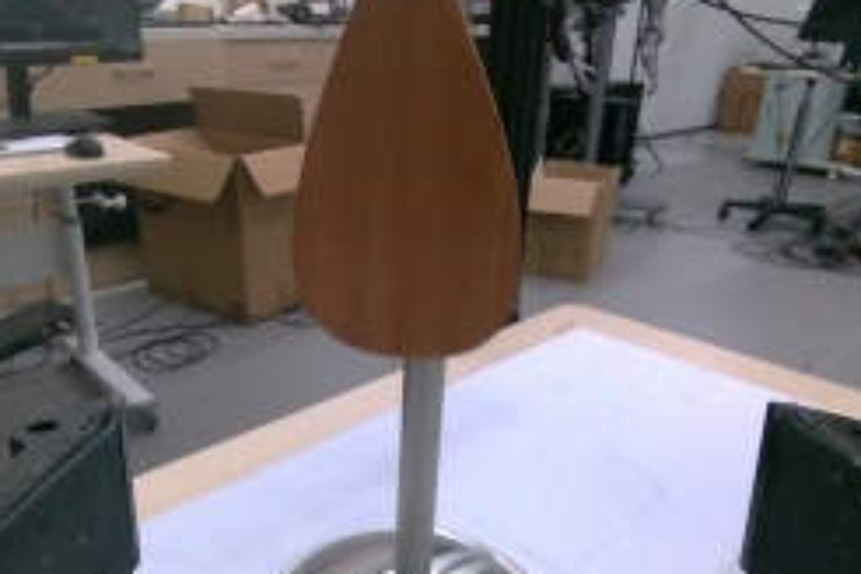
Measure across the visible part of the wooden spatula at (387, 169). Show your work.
Physical size ~ 6.6 cm
Endpoints: (302, 169), (509, 169)
Apparent size = 509 - 302 = 207 px
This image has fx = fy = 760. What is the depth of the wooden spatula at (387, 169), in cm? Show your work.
Distance from the camera = focal length * physical size / apparent size = 760 * 6.6 / 207 = 24.2 cm
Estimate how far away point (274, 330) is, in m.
2.407
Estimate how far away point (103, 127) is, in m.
1.822
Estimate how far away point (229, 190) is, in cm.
225.5
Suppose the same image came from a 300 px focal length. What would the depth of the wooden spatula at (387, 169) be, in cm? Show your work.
Distance from the camera = focal length * physical size / apparent size = 300 * 6.6 / 207 = 9.6 cm
